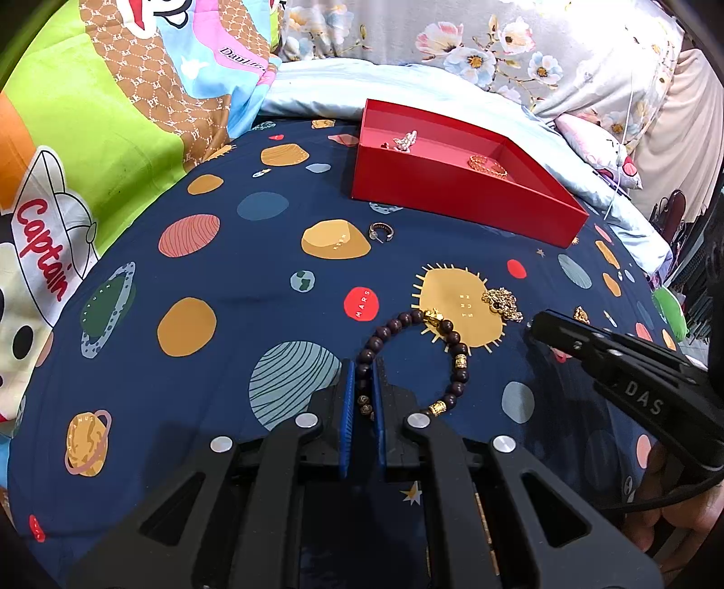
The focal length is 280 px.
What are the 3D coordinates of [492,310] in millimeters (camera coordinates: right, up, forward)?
(86, -11, 169)

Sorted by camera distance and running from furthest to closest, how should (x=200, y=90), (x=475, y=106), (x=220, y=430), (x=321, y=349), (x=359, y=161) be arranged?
(x=475, y=106)
(x=200, y=90)
(x=359, y=161)
(x=321, y=349)
(x=220, y=430)

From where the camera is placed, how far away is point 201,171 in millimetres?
233

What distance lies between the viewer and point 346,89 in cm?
41.3

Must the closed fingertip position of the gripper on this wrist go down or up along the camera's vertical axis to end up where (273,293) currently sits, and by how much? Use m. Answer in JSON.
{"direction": "up", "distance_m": 0.035}

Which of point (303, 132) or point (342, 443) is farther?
point (303, 132)

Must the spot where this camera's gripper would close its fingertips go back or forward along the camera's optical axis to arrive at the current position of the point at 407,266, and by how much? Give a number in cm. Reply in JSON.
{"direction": "forward", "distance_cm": 5.0}

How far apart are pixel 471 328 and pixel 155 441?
17.7 centimetres

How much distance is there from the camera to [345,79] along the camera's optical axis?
20.62 inches

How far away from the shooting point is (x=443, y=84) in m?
0.803

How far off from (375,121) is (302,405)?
39.9 cm

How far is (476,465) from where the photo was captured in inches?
2.39

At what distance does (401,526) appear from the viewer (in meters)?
0.083

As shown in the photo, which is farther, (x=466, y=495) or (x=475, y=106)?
(x=475, y=106)

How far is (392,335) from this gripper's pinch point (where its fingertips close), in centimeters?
2.5

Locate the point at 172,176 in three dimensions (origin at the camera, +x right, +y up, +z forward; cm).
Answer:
(-19.6, 12.2, 21.9)

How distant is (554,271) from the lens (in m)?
0.213

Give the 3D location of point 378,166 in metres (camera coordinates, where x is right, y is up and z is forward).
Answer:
(0.012, 0.098, 0.196)

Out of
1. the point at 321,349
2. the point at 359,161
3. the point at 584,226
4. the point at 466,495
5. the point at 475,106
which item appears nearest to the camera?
the point at 466,495

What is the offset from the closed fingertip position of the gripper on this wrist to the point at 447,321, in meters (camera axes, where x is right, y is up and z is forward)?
(0.048, 0.020, 0.021)

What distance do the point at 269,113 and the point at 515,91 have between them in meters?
1.127

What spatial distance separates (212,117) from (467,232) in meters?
0.340

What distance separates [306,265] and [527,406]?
0.509 ft

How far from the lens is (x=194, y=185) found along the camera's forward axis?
212mm

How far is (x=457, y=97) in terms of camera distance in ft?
2.324

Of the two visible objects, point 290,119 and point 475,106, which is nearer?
point 290,119

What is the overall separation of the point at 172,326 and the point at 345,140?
0.302 metres
